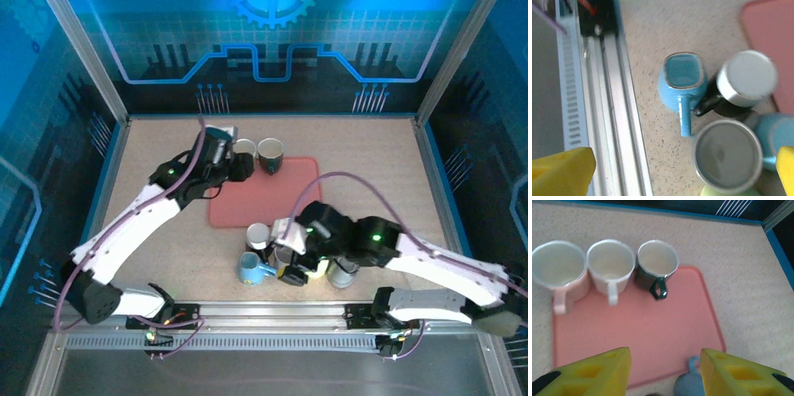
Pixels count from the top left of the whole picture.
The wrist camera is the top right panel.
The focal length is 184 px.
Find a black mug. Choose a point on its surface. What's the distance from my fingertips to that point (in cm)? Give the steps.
Where the fingertips would meet: pixel (684, 155), depth ≈ 9.3 cm
Black mug: pixel (744, 83), depth ≈ 22.6 cm
Ahead = object depth - fingertip depth = 22.6 - 9.3 = 13.3 cm
Right of the fingertips ≈ 7.5 cm
Down from the fingertips ≈ -4.0 cm
Distance = √(ahead² + right² + down²) = √(13.3² + 7.5² + (-4.0)²) = 15.8 cm
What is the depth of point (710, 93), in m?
0.266
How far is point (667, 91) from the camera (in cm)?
23.4
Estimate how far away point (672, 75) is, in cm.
22.5
